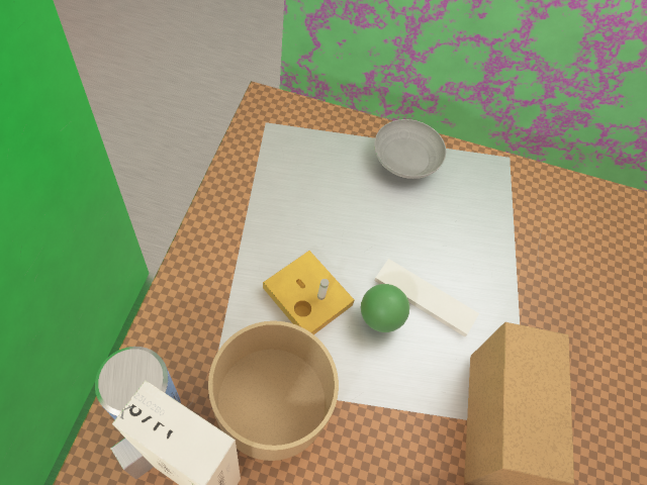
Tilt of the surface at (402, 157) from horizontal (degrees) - 0°
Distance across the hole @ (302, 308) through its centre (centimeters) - 2 cm
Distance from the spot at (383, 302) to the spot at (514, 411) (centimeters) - 18 cm
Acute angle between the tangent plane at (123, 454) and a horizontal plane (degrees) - 0°
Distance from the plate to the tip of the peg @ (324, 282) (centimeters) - 4 cm
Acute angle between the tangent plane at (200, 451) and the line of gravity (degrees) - 90°
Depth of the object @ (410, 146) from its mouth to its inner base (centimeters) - 2 cm
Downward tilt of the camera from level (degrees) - 60°
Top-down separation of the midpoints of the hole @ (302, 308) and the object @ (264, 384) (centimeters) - 11 cm
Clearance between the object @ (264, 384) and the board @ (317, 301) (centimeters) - 2 cm
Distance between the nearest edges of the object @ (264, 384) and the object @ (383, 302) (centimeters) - 7 cm
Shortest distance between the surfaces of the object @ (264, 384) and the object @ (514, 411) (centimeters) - 15 cm
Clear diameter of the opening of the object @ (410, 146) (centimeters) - 10 cm
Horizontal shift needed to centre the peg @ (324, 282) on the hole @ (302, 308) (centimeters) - 3 cm
